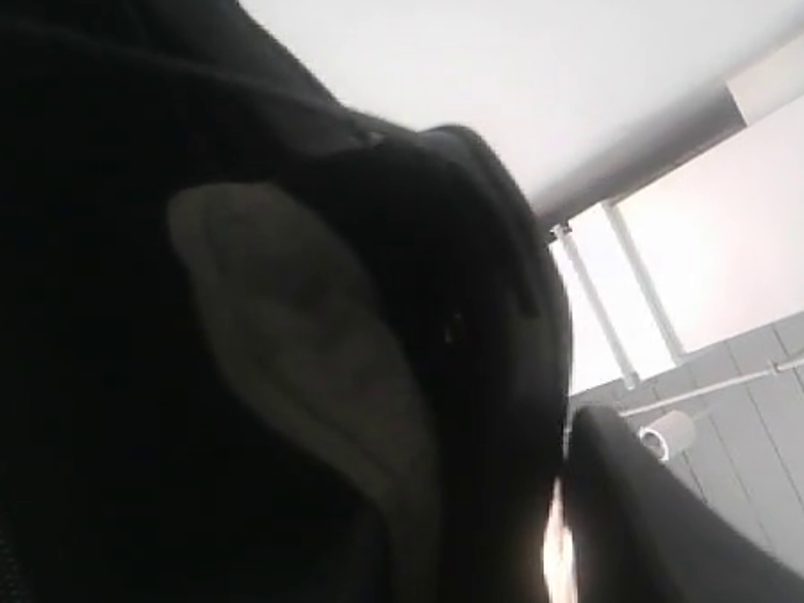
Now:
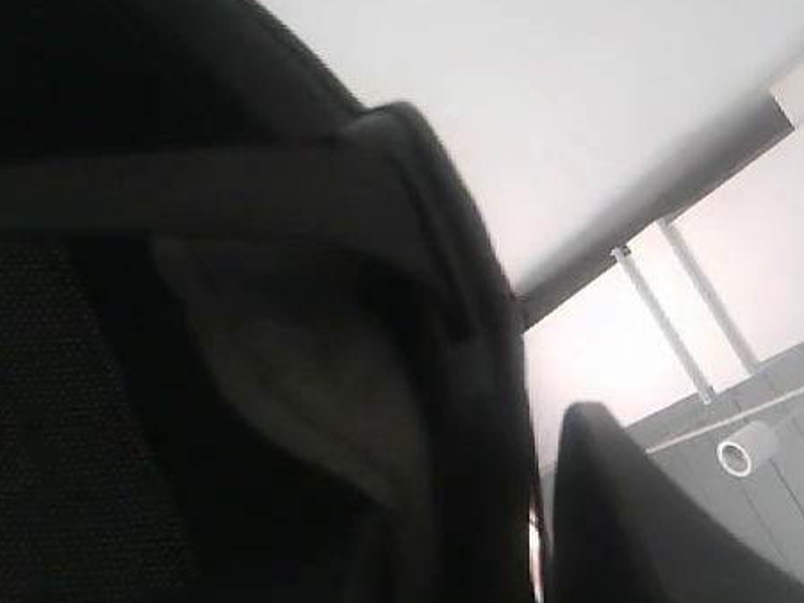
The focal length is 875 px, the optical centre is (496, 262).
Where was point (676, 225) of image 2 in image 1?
[620, 208]
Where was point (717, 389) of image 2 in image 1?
[642, 376]
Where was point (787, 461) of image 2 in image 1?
[698, 453]
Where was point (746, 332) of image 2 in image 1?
[676, 323]
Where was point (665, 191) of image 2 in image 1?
[608, 176]
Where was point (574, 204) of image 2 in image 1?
[521, 177]
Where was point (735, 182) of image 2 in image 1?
[682, 173]
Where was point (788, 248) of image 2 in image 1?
[727, 244]
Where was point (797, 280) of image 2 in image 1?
[732, 277]
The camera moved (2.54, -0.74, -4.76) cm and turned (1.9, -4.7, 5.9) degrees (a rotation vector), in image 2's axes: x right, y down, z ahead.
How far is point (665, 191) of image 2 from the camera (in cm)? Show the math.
Match in image 1: (608, 176)
Lens distortion: small
Corrected for the turn = (608, 176) rotated by (-1.9, 4.7, -5.9) degrees = (673, 189)
Disparity in x = 673 - 665 = 8 px, too small to triangulate
Depth by eye ≈ 261.6 cm
